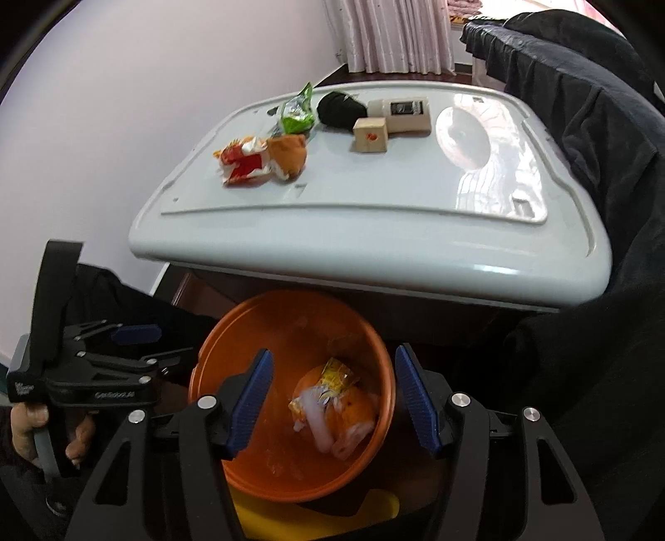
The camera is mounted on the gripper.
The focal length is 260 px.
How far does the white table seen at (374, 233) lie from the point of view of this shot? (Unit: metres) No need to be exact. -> 0.19
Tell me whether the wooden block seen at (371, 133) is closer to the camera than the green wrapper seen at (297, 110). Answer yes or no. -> yes
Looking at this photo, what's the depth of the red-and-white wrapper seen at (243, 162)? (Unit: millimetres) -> 265
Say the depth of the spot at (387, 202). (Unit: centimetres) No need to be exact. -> 21
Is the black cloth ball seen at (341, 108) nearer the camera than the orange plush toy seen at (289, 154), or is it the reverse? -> orange plush toy
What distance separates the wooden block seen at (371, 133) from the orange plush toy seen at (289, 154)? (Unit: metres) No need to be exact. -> 0.09
